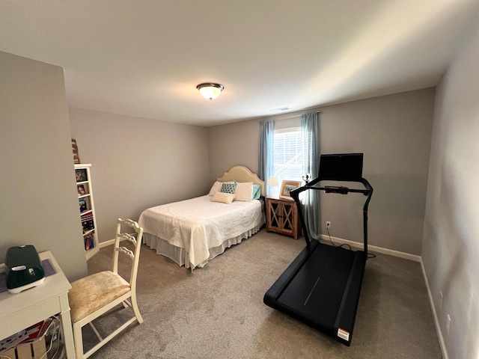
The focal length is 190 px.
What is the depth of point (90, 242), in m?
3.111
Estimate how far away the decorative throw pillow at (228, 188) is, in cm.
433.6
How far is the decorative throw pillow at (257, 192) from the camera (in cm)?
427.0
